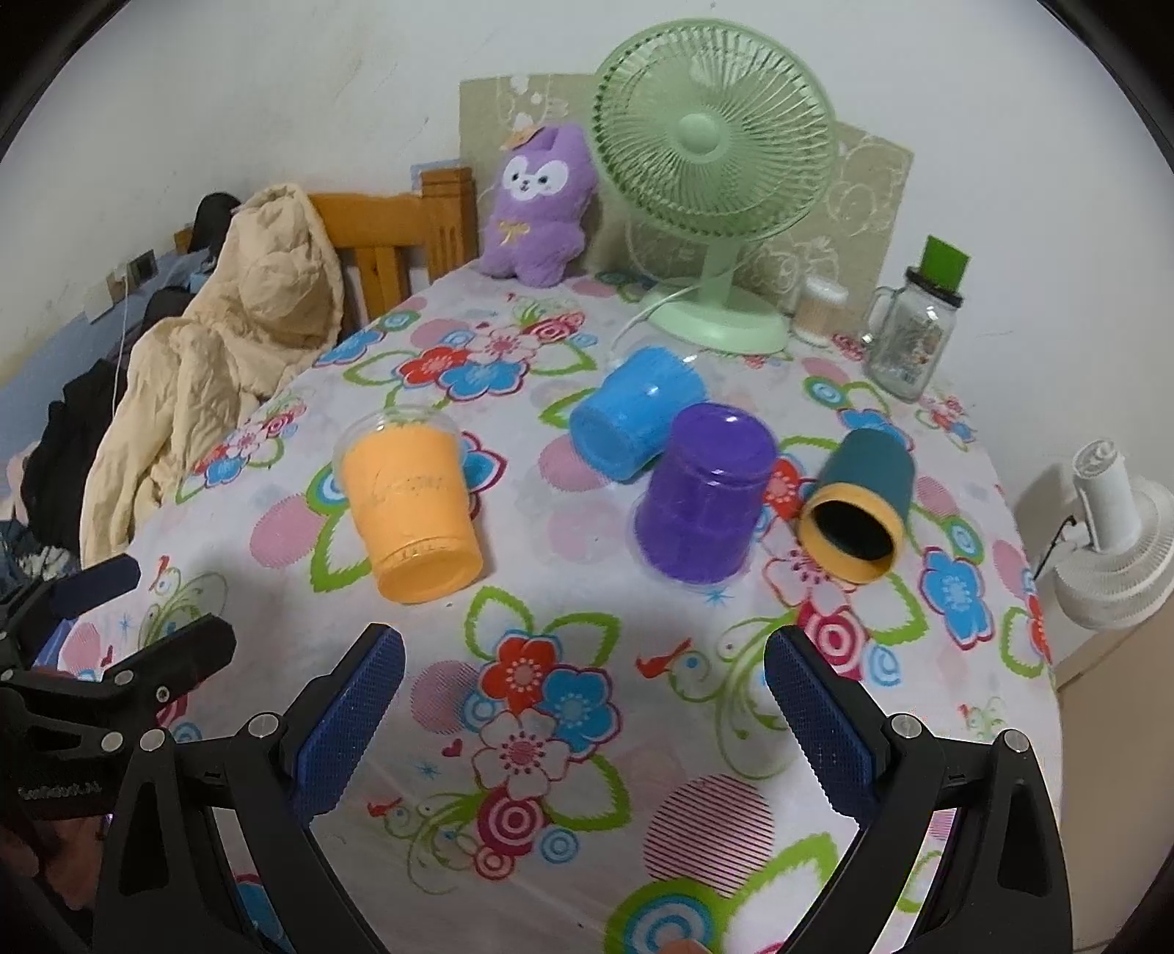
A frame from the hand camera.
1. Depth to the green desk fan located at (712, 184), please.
28.7 cm
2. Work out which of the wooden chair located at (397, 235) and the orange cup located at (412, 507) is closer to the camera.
the orange cup
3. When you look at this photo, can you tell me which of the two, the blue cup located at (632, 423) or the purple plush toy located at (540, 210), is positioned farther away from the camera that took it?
the purple plush toy
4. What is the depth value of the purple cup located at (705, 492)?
19.5 cm
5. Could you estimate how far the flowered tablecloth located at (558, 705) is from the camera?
19.1 cm
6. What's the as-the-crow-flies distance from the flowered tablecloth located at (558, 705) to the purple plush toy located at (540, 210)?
50.6 cm
